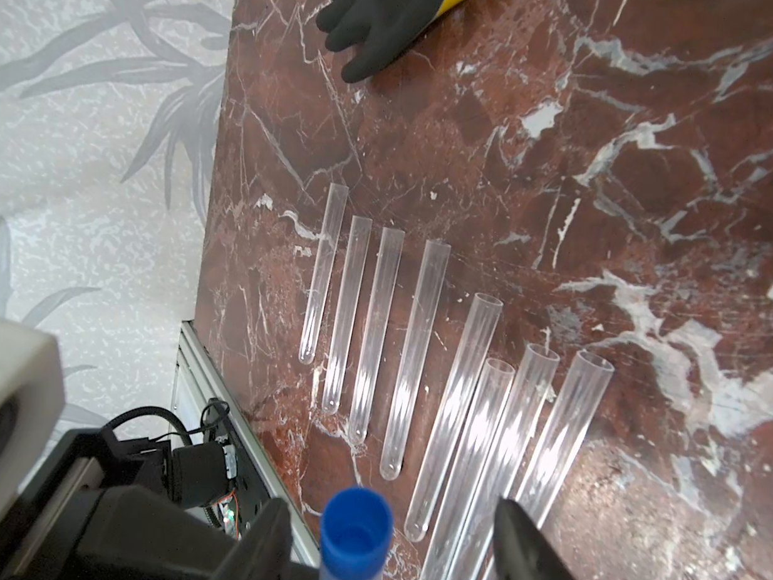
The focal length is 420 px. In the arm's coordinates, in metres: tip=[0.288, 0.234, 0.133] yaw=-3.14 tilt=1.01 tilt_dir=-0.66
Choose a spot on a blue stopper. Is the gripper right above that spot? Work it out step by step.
Blue stopper: pixel (357, 531)
Where the gripper would land: (390, 515)
Offset right in the image ≈ -0.002 m
Offset up in the image ≈ -0.001 m
Image right, in the arm's axes = (cos(yaw), sin(yaw)) = (cos(-3.14), sin(-3.14)) = (-1.000, -0.002)
Image up, in the arm's axes = (-sin(yaw), cos(yaw)) = (0.002, -1.000)
Move = offset right × image right + offset up × image up = -0.002 × (-1.000, -0.002) + (-0.001) × (0.002, -1.000) = (0.002, 0.001) m
Target = tip + move = (0.288, 0.234) + (0.002, 0.001) = (0.290, 0.235) m
Distance to move = √(0.002² + 0.001²) = 0.002 m
Lined up (within 0.02 m)? 0.002 < 0.02, so yes
